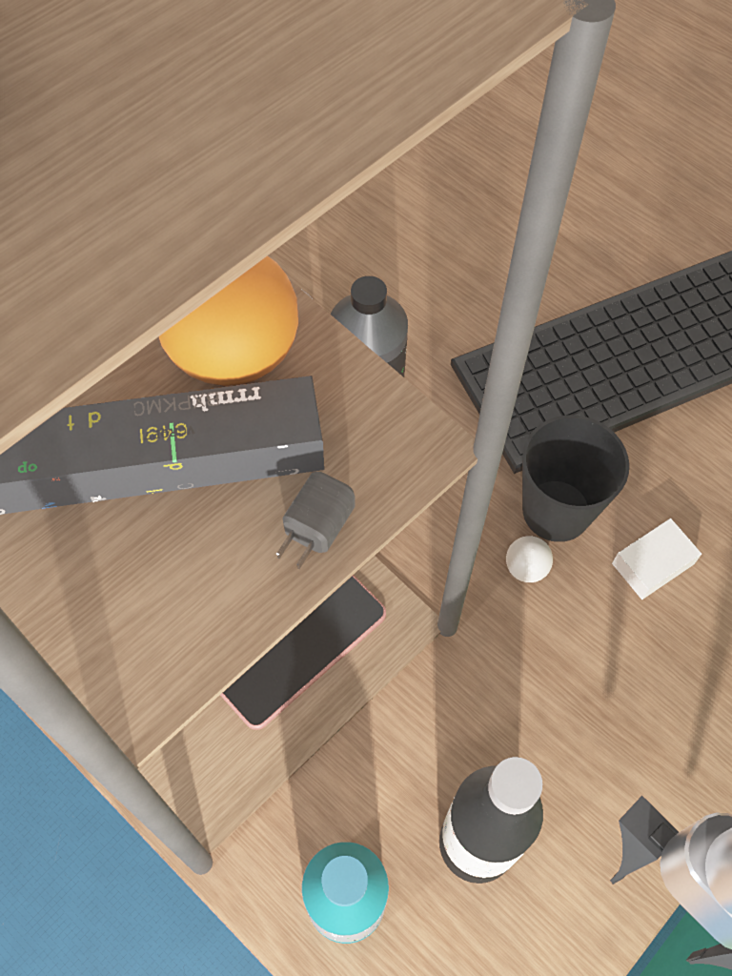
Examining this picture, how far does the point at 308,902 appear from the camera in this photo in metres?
0.73

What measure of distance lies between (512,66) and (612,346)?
2.312ft

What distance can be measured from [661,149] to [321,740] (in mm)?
733

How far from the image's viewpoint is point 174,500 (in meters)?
0.62

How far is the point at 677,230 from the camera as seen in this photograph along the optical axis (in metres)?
1.11

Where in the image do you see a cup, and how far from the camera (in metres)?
(570, 476), 0.967 metres

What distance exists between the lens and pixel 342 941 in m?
0.78

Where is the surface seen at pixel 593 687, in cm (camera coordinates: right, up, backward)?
(18.9, -16.6, -89.6)

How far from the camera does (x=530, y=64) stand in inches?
48.01

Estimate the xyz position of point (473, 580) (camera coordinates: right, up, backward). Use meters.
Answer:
(0.093, -0.081, -0.938)

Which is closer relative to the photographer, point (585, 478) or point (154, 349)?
point (154, 349)

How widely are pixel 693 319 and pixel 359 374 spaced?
509mm

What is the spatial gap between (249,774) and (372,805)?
0.330 feet

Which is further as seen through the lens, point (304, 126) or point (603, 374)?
point (603, 374)

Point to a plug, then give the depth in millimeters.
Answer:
[317, 514], 587 millimeters

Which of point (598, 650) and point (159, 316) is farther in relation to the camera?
point (598, 650)

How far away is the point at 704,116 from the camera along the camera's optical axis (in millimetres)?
1186

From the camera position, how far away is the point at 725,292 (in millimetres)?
1058

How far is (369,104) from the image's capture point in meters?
0.34
